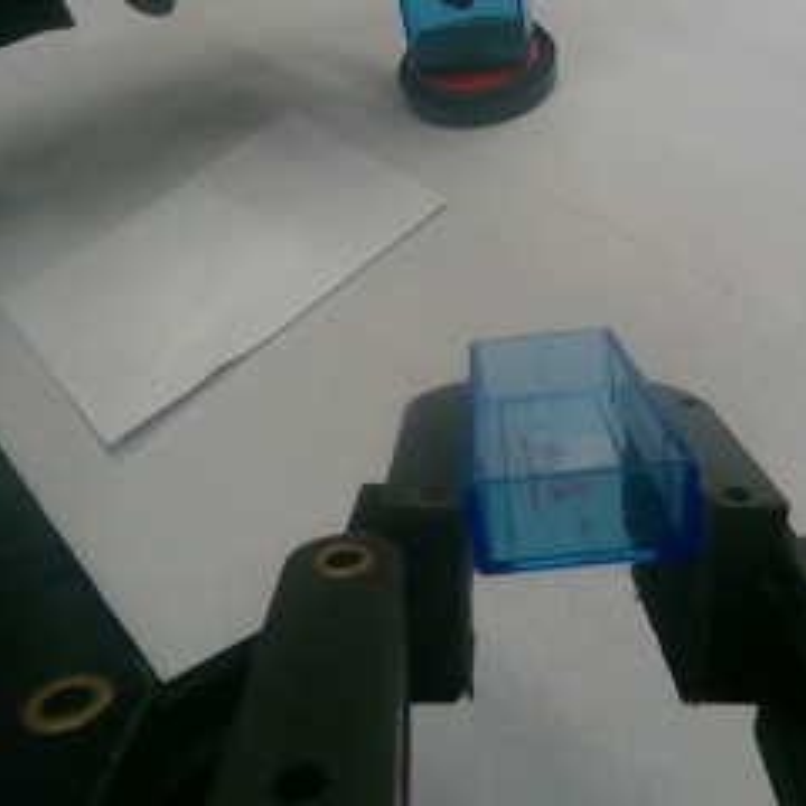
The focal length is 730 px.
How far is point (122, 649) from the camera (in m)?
0.20
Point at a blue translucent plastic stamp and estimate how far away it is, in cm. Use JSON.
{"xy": [478, 62], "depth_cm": 29.9}
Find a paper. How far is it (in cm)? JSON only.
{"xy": [213, 270], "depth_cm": 27.7}
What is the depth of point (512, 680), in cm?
17.7
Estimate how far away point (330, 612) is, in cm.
6.4
